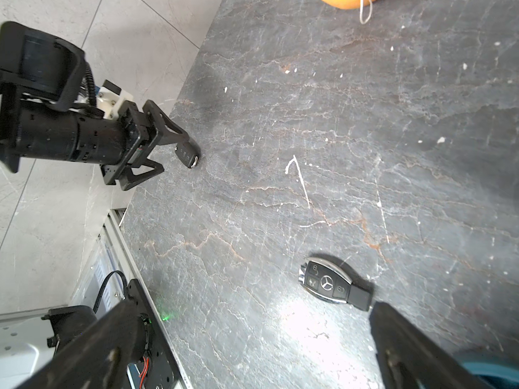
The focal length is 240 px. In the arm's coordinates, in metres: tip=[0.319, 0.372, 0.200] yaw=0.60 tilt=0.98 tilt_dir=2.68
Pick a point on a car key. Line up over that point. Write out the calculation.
Car key: at (323, 279)
Spot straight below the gripper: (369, 285)
Gap right in the picture: about -0.040 m
Gap up in the picture: about 0.005 m
Picture right, in the arm's axes = (cos(yaw), sin(yaw)) = (cos(0.60), sin(0.60)) = (0.825, 0.565)
Picture up, in the arm's axes = (-sin(yaw), cos(yaw)) = (-0.565, 0.825)
Move = gap right * picture right + gap up * picture up = -0.040 * (0.825, 0.565) + 0.005 * (-0.565, 0.825) = (-0.036, -0.018) m
Target = tip + move = (0.319, 0.372) + (-0.036, -0.018) = (0.283, 0.354) m
Length of the move = sqrt((-0.036)^2 + (-0.018)^2) = 0.040 m
Lined up already (within 0.02 m)? 0.040 >= 0.02, so no
